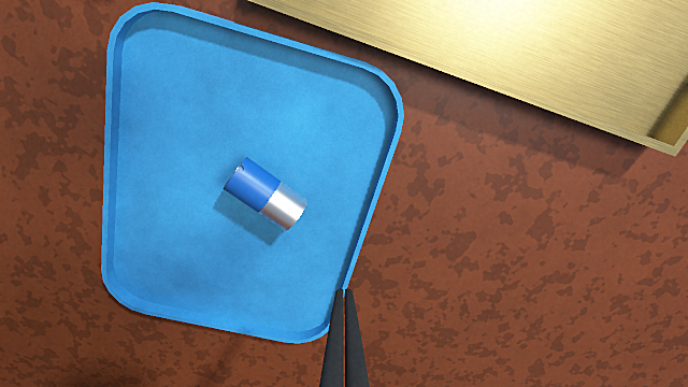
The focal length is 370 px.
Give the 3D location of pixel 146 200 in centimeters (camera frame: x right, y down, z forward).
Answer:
(-14.0, 0.5, 26.3)

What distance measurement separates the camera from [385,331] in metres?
0.32

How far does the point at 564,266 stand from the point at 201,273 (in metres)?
0.28

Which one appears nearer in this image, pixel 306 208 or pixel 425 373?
pixel 306 208

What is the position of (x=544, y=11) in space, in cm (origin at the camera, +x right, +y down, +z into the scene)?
(11.7, -10.7, 21.7)

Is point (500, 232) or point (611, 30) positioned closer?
point (611, 30)

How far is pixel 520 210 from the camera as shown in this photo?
0.893ft

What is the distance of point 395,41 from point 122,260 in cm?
25.3

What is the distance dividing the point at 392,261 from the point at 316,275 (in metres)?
0.06

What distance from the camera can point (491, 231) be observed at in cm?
27.9

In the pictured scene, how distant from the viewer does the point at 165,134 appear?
0.24 meters

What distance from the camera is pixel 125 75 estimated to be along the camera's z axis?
0.753 ft

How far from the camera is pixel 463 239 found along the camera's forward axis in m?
0.28

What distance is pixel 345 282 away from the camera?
28.1 centimetres

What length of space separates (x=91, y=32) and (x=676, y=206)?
16.23 inches

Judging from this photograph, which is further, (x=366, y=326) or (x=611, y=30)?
(x=366, y=326)

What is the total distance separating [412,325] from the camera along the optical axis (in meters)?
0.32
